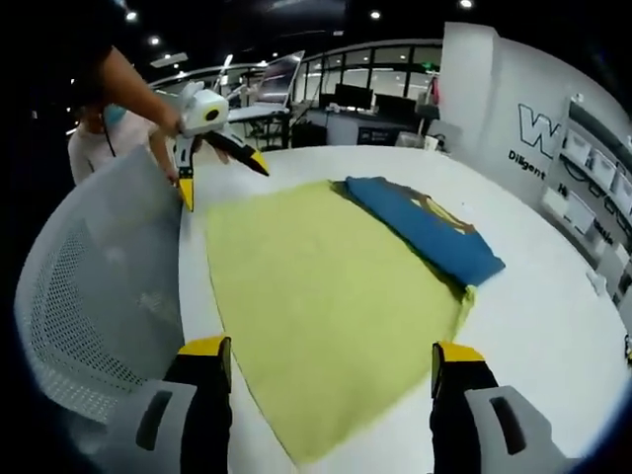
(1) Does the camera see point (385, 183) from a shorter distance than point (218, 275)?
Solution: no
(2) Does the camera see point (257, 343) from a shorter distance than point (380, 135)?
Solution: yes
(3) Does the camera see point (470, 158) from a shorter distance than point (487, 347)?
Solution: no
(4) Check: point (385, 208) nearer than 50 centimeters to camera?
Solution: yes
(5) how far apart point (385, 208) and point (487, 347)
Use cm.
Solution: ~27.2 centimeters
